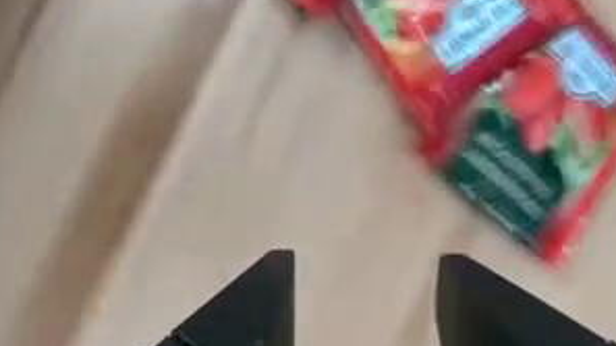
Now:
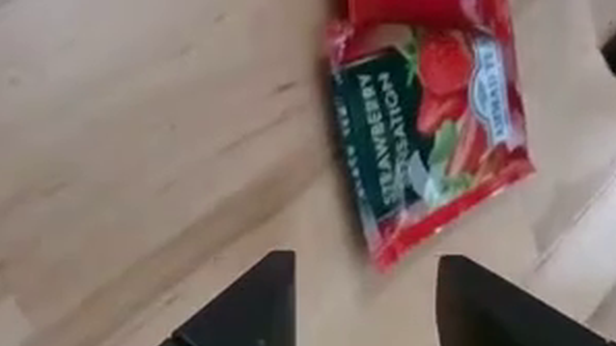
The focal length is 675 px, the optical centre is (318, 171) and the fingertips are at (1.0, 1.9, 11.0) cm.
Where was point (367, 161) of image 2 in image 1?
[507, 206]
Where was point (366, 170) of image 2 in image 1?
[509, 212]
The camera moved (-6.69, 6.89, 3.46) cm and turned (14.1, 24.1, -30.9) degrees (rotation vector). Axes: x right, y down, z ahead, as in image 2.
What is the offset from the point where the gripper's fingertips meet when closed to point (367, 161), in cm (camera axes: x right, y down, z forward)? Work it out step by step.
In image 1: (507, 206)
Lens distortion: small
With the camera's turn undone = (507, 206) rotated by (-14.1, -24.1, 30.9) degrees = (139, 390)
Parallax in y = 390 - 161 = 229 px
Pixels from centre = 390 - 171 = 219 px
Depth = (focal length * move down - pixels from centre * move ahead) / parallax = (675 * 6.89 - 219 * 3.46) / 229 = (4650.75 - 757.74) / 229 = 3893.01 / 229 = 17.0 cm
Right of the camera = (x - centre x) * depth / focal length = (367 - 318) * 17.0 / 675 = 1.2 cm
Down from the camera = (y - centre y) * depth / focal length = (161 - 171) * 17.0 / 675 = -0.3 cm
Offset = (right, down, depth) - fingertips = (1.2, -0.3, 17.0) - (1.0, 1.9, 11.0) = (0.2, -2.2, 6.0) cm
Between the fingers? no
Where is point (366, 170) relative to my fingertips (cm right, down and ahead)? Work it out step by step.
In image 1: (509, 212)
Lens distortion: small
With the camera's turn undone = (509, 212) rotated by (-14.1, -24.1, 30.9) degrees = (138, 397)
Parallax in x = 138 - 366 = -228 px
Pixels from centre = 138 - 318 = -180 px
Depth = (focal length * move right - pixels from centre * move ahead) / parallax = (675 * (-6.69) - (-180) * 3.46) / (-228) = (-4515.75 - (-622.8)) / (-228) = -3892.95 / (-228) = 17.1 cm
Right of the camera = (x - centre x) * depth / focal length = (366 - 318) * 17.1 / 675 = 1.2 cm
Down from the camera = (y - centre y) * depth / focal length = (170 - 171) * 17.1 / 675 = 0.0 cm
Offset = (right, down, depth) - fingertips = (1.2, 0.0, 17.1) - (1.0, 1.9, 11.0) = (0.2, -1.9, 6.1) cm
Between the fingers? no
